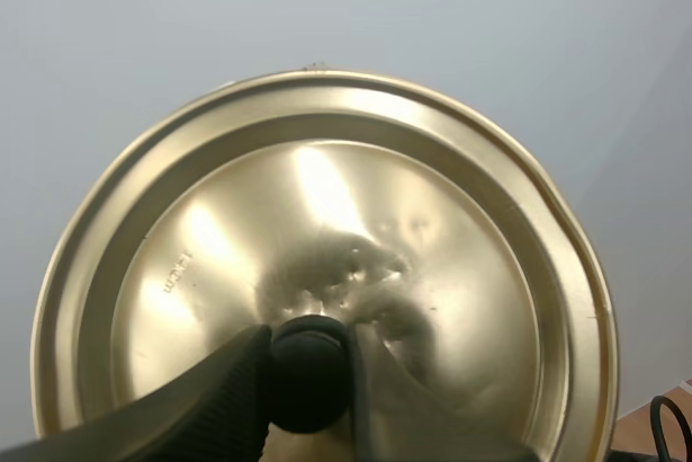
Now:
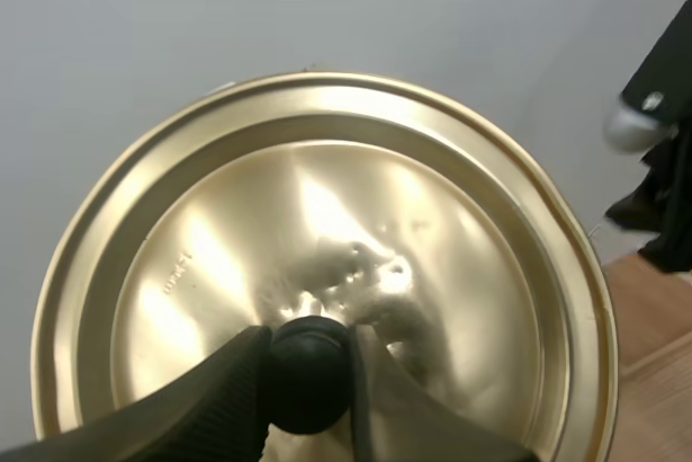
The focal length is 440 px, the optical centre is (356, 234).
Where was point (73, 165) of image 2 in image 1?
hidden
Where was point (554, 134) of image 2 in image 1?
hidden
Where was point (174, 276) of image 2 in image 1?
moved
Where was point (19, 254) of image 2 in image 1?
hidden
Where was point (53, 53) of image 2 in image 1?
hidden
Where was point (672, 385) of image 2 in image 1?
out of view
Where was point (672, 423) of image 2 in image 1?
out of view
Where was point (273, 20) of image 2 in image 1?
hidden
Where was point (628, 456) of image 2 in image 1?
out of view
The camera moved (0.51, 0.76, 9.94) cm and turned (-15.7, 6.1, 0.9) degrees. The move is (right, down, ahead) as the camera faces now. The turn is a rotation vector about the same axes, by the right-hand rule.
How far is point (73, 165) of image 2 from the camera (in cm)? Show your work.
In image 1: hidden, so can't triangulate
Depth: about 33.0 cm
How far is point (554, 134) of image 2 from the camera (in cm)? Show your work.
In image 1: hidden, so can't triangulate
Depth: about 48.1 cm
